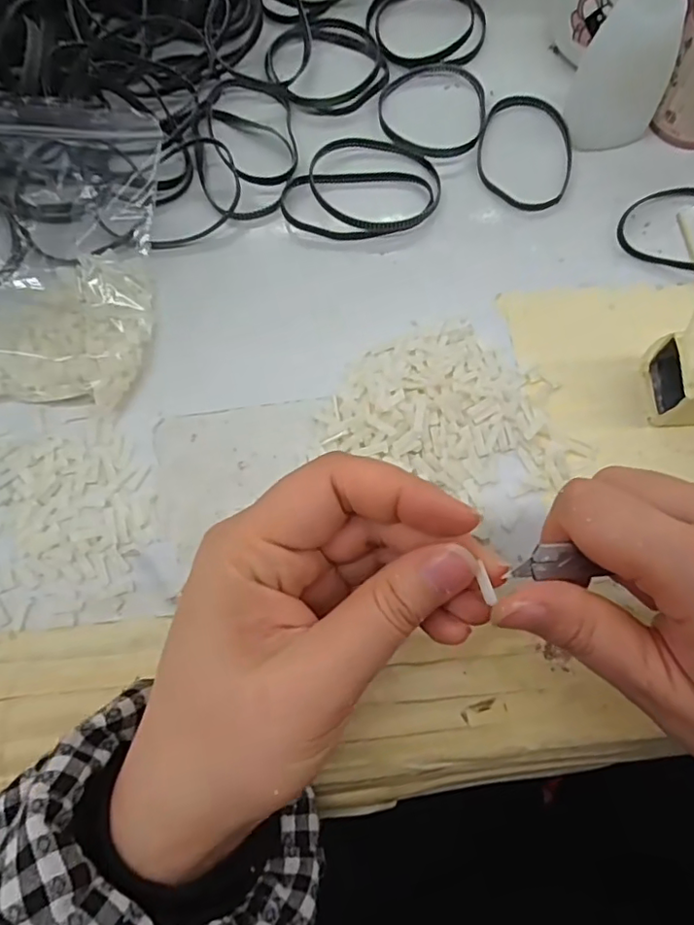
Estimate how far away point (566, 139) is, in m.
0.29
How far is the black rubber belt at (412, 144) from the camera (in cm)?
29.9
